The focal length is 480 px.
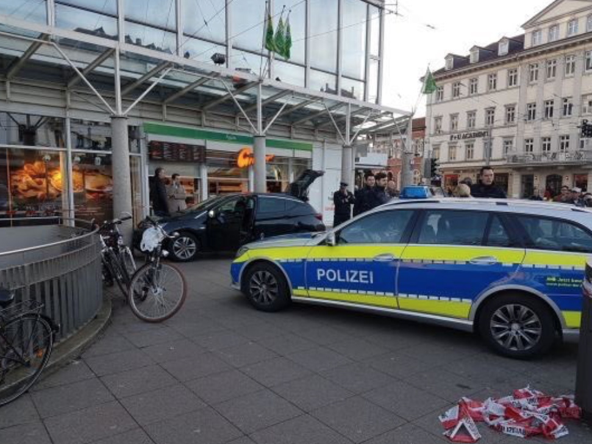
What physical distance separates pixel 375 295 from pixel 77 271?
3.34 meters

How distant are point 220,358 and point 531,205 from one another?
3.68m

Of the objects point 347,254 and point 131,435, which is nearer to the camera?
point 131,435

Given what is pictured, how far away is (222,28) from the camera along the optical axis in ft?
46.3

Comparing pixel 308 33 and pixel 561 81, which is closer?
pixel 308 33

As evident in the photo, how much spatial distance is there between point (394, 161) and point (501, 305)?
209 feet

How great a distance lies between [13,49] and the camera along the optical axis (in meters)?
10.1

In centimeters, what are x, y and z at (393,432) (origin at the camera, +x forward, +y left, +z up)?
(343, -70, -152)

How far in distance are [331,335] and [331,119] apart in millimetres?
11332

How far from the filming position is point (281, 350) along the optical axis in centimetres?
507

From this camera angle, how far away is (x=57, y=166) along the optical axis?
12.0 m

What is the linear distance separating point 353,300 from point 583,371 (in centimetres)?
272

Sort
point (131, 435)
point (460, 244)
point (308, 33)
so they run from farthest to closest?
1. point (308, 33)
2. point (460, 244)
3. point (131, 435)

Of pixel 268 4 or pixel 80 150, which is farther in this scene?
pixel 268 4

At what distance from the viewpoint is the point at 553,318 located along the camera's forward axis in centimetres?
478

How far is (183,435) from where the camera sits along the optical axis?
10.8 feet

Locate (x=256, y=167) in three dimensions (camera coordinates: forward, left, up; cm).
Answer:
(1302, 106, 149)

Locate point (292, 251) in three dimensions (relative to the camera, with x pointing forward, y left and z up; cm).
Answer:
(635, 4, -39)

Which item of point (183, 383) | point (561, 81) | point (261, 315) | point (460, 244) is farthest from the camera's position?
point (561, 81)

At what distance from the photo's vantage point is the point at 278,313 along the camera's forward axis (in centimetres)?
650

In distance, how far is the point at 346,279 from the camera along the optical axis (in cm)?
586

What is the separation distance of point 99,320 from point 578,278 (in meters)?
5.20

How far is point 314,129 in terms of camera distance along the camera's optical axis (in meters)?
18.2
